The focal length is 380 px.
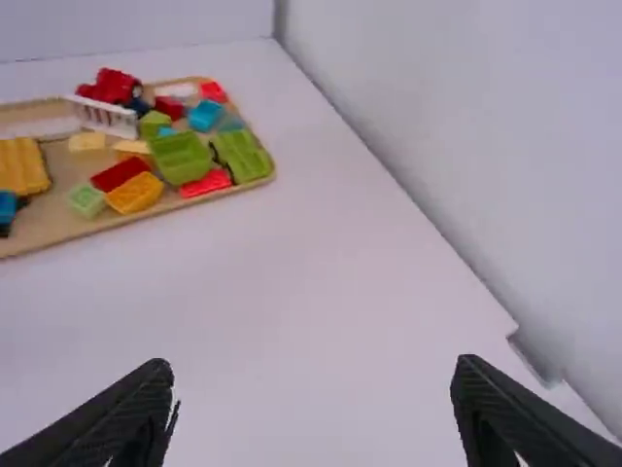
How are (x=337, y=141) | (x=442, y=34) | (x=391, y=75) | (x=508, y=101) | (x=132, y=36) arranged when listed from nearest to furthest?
(x=508, y=101), (x=442, y=34), (x=391, y=75), (x=337, y=141), (x=132, y=36)

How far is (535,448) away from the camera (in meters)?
0.061

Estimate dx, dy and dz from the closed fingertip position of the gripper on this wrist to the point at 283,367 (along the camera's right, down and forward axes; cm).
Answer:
(-3.0, 9.6, 29.0)

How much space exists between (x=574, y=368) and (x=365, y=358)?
0.252 m

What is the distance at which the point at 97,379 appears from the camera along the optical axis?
1.145ft

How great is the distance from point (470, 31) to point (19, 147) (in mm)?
564

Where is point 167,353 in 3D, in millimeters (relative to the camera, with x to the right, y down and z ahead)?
(-142, 114, 374)

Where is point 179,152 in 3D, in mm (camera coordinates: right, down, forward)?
(-177, -115, 508)

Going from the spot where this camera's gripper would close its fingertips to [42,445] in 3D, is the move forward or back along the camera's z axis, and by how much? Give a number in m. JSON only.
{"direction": "back", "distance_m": 0.038}

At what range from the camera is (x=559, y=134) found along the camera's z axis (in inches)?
15.22

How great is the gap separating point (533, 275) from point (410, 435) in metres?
0.242

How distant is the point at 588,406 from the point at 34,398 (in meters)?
0.565

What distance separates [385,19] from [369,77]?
8.6cm

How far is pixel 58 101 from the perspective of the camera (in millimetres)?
561

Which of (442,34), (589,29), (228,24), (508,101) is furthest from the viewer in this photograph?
(228,24)

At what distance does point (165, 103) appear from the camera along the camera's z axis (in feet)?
1.839

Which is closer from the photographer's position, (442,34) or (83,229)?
(83,229)

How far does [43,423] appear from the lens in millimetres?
322

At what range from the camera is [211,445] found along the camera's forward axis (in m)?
0.333

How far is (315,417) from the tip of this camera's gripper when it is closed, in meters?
0.298

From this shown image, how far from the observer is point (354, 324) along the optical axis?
42.7 cm

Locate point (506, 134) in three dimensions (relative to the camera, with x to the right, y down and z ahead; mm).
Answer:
(224, -119, 435)

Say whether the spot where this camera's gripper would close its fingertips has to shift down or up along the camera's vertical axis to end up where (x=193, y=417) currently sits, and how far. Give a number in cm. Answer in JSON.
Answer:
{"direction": "down", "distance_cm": 12.8}

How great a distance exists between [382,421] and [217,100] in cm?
52.0

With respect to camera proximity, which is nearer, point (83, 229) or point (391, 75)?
point (83, 229)

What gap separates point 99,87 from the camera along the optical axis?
557mm

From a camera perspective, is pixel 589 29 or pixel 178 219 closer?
pixel 589 29
